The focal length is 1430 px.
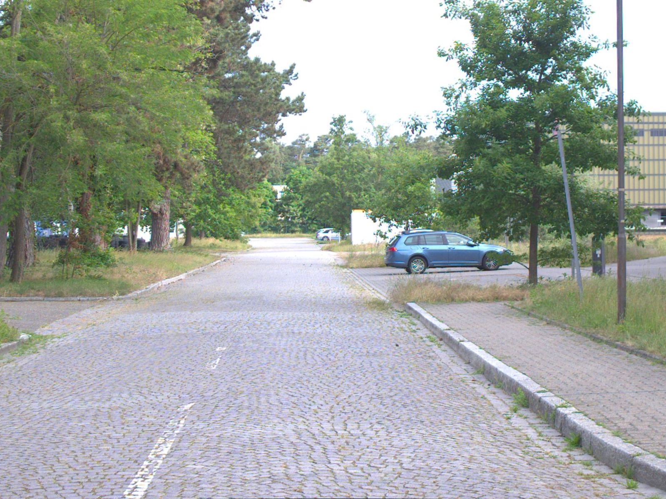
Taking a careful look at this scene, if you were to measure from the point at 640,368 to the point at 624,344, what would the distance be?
2.22m

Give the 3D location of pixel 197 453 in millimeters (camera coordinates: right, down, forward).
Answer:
(-924, 1383, 9700)

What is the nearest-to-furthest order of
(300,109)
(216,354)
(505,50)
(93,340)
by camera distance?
(216,354), (93,340), (505,50), (300,109)

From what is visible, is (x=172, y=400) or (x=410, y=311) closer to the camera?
(x=172, y=400)

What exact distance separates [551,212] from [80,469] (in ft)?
71.1

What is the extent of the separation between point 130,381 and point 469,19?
1763cm

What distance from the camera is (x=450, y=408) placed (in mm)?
12584

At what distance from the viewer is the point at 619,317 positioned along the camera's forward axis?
1874 centimetres

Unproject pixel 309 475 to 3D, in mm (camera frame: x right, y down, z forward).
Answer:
(-146, 1418, 9011)

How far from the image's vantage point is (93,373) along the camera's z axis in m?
15.5

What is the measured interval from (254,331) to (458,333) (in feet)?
10.0

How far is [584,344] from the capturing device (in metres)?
17.7

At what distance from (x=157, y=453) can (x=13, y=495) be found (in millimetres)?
1464

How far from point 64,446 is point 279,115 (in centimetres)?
6049

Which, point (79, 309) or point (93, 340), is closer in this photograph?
point (93, 340)

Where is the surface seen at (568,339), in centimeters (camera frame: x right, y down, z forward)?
(304, 116, 1841)

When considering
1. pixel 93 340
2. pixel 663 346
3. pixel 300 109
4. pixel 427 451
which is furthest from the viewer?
pixel 300 109

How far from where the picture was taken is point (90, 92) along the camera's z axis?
3090cm

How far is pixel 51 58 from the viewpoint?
33936 mm

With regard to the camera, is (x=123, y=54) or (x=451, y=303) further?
(x=123, y=54)

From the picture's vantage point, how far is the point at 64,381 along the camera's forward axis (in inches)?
583

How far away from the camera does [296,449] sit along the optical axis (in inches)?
390

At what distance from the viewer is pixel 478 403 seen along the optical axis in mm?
13233
